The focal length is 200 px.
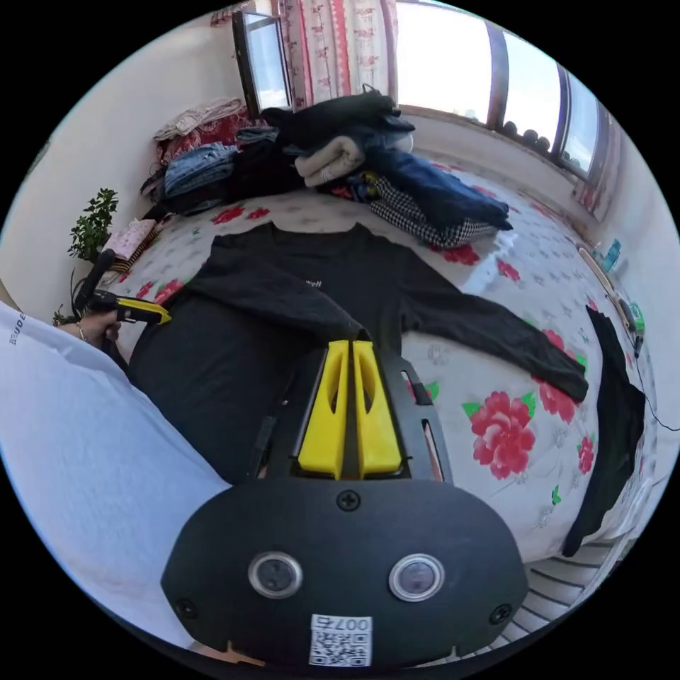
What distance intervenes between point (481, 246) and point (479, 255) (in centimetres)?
5.9

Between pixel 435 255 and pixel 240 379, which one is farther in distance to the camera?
pixel 435 255

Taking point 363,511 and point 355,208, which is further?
point 355,208

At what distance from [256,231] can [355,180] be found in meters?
0.368

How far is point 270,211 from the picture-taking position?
1.962 feet

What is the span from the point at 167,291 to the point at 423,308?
0.661 metres

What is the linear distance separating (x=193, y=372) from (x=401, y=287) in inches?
16.32

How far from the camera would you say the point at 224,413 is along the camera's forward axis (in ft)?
0.874

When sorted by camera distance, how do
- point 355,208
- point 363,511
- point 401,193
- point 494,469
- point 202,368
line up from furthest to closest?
point 355,208
point 401,193
point 202,368
point 494,469
point 363,511

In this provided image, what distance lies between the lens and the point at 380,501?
4.4cm

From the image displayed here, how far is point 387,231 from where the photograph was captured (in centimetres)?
48.3

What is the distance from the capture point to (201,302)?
14.76 inches

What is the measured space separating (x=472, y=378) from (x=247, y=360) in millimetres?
373

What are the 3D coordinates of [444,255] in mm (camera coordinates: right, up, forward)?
(261, 233, 431)

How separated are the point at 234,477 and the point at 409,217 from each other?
0.672 meters

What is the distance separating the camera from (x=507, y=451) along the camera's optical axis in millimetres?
223

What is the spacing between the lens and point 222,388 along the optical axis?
28.4 cm

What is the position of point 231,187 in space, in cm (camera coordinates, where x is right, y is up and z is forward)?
(-50.2, 73.1, 64.9)

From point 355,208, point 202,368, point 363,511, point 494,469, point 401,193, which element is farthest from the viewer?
point 355,208

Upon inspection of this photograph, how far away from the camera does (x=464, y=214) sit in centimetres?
31.0

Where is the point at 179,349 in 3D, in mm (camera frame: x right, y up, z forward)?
(-324, -4, 322)

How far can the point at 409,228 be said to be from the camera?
0.457 metres

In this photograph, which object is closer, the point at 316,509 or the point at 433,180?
the point at 316,509
